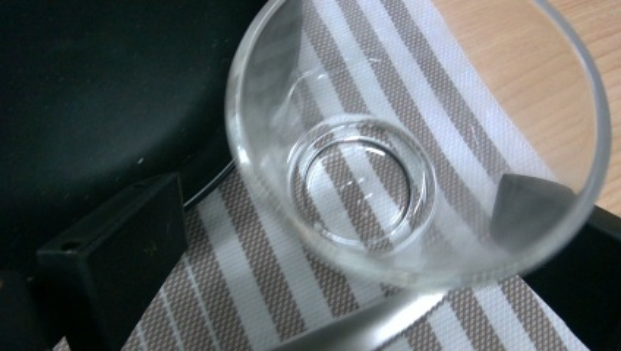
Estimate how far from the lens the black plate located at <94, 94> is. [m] ~0.147m
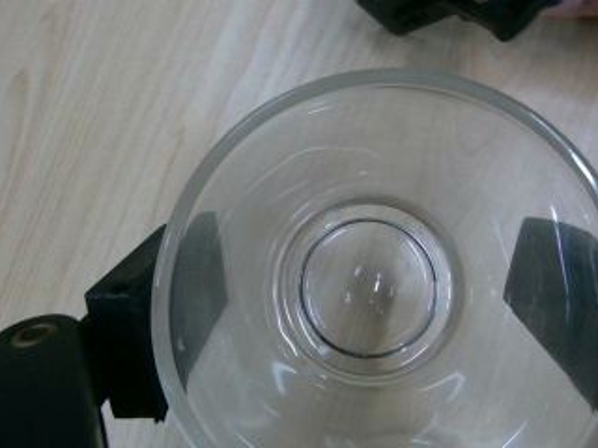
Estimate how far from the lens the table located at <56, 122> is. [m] ~0.213m
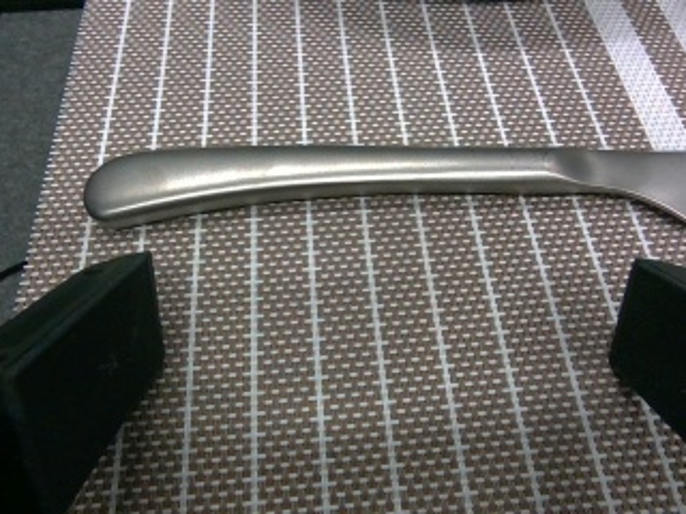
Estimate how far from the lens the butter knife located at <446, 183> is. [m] ~0.110m
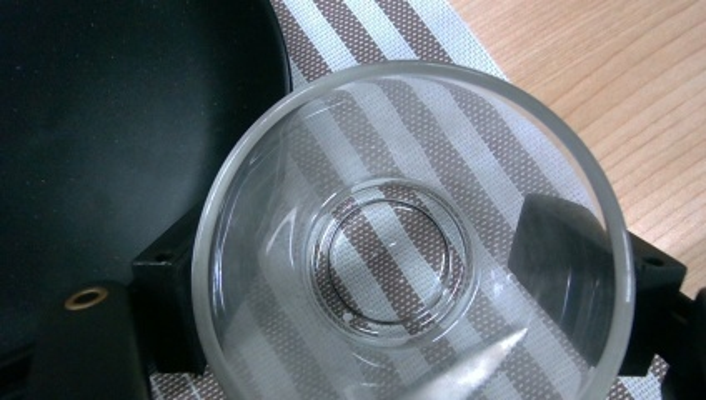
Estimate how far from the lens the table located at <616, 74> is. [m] ~0.150m
